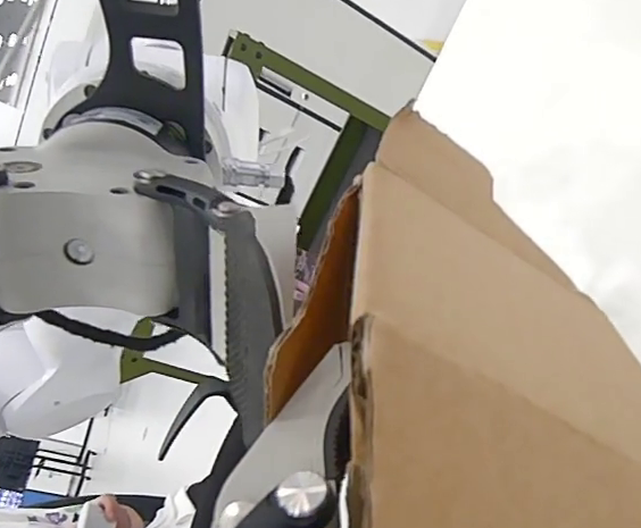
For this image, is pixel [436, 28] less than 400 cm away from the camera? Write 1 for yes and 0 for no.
1

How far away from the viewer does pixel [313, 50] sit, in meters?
It's 1.593 m away.

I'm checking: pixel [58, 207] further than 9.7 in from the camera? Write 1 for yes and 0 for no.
0

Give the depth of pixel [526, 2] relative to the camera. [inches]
17.8 in.

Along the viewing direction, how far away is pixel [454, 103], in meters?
Looks like 0.511 m.

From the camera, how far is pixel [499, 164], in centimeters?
It's 41.7 cm away.

